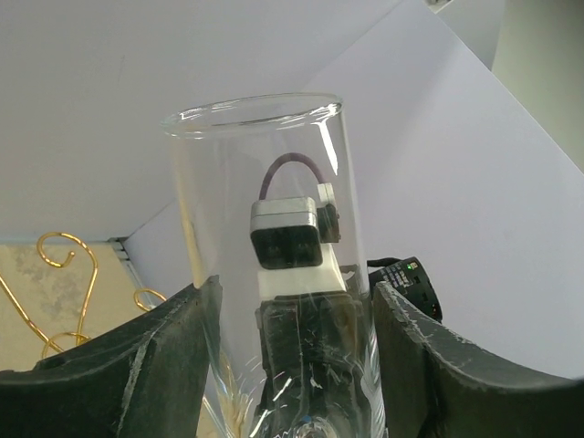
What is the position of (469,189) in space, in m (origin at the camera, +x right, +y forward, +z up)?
(0.364, 0.780, 0.061)

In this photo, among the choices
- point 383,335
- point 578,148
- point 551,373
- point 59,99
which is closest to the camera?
point 383,335

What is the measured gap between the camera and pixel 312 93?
896mm

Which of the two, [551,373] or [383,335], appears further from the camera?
[551,373]

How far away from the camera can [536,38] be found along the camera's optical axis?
233.4 cm

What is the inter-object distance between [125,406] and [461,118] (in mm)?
853

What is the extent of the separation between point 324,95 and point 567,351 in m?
0.72

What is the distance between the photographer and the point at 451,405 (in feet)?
0.19

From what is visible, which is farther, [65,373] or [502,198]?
[502,198]

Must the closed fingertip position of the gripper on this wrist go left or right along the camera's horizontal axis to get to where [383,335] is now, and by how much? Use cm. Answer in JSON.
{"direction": "right", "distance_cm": 2.5}

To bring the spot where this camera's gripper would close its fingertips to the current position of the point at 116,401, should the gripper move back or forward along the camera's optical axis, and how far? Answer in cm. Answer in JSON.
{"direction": "back", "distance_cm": 8.0}

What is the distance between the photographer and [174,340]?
9.6cm

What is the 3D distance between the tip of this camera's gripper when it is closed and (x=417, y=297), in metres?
0.18

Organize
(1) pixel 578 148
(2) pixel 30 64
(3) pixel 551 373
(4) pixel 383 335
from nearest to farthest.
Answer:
(4) pixel 383 335 < (2) pixel 30 64 < (3) pixel 551 373 < (1) pixel 578 148

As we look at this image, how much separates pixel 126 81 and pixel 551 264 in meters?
0.81

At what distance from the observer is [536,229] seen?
2.402 ft

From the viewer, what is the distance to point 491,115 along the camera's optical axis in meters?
0.77

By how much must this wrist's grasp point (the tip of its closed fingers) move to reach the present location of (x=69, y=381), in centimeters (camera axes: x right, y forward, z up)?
(-3.4, -9.1, 0.2)

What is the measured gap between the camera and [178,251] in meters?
1.02

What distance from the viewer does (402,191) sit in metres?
0.83

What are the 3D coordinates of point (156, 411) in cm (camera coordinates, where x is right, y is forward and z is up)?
(-2.9, 8.5, -4.1)

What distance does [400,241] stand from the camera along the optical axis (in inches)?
32.38

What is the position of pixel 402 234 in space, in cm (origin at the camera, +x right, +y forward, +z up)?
(23.7, 82.1, -3.4)

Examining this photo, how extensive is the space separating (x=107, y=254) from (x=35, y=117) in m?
0.46

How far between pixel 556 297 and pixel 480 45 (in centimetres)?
90.9

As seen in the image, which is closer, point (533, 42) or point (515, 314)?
point (515, 314)

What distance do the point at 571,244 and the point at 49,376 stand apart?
86.3 cm
